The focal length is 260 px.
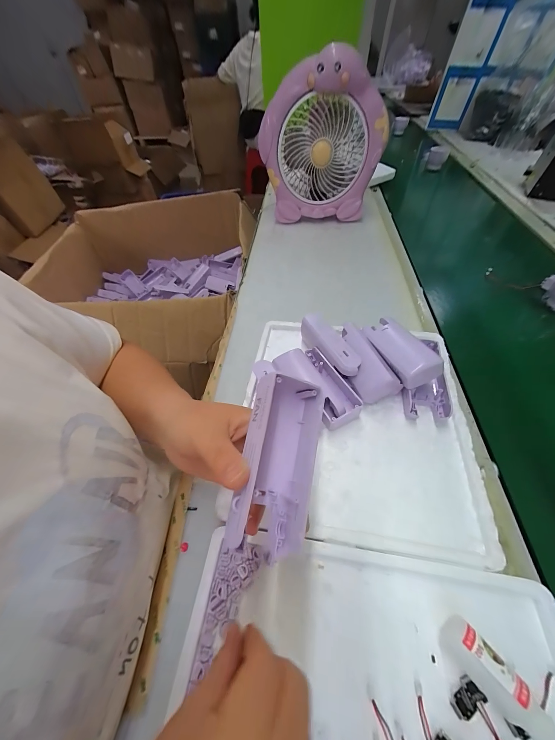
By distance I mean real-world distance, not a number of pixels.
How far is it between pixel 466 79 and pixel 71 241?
1571 mm

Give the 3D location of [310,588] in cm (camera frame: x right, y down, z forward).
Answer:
(2.8, 18.3, 22.0)

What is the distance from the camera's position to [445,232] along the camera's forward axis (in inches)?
56.16

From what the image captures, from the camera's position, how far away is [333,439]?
0.294 m

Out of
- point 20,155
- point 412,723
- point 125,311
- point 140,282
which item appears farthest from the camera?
point 20,155

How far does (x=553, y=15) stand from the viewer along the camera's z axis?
2.943ft

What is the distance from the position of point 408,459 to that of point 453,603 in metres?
0.114

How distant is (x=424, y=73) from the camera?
1763 millimetres

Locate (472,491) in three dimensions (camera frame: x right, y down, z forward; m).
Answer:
(0.187, 0.116, 0.251)

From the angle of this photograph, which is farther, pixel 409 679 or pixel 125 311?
pixel 125 311

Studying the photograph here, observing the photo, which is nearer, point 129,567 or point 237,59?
point 129,567

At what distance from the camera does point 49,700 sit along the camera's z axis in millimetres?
122

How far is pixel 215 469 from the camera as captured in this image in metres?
0.158

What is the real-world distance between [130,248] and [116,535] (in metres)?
0.993

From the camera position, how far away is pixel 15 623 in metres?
0.124

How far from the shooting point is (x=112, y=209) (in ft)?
2.802

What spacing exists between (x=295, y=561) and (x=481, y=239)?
69.57 inches

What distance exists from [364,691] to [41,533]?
236mm

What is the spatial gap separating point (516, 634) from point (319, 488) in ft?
0.559

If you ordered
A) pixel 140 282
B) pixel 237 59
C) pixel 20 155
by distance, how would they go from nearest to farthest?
pixel 140 282 → pixel 20 155 → pixel 237 59

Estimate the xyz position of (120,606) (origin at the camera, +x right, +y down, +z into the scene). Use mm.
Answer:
(-100, 151, 168)

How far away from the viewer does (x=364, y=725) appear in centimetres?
17.2

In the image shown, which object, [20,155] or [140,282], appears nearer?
[140,282]
